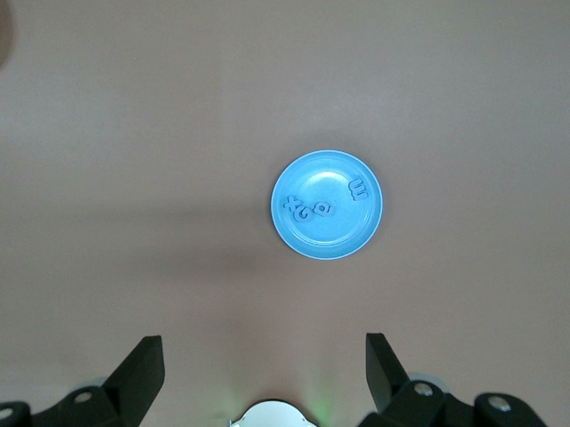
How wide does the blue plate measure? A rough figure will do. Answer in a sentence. The blue plate is approximately 0.20m in width.
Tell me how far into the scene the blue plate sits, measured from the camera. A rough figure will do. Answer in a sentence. Seen from the camera, the blue plate lies at a depth of 0.63m.
